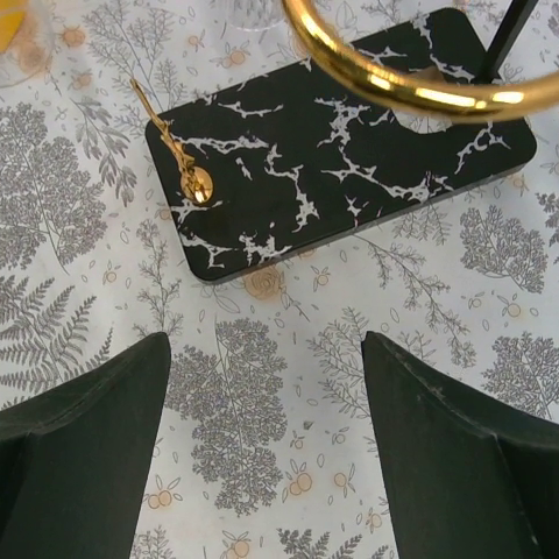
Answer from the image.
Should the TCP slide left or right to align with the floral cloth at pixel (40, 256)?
Left.
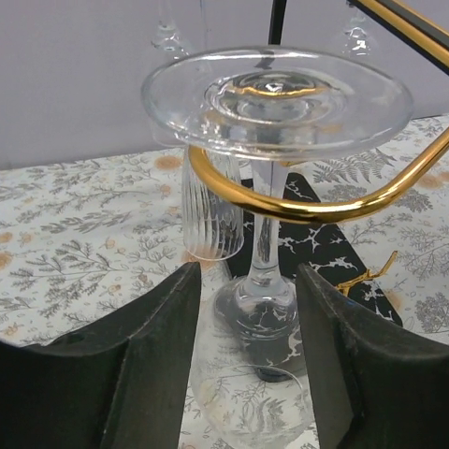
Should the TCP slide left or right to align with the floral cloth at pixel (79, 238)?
Left.
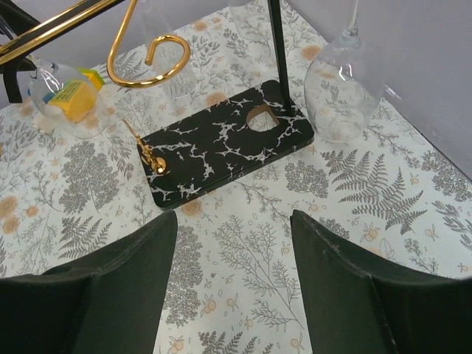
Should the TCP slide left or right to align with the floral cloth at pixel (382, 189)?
Right.
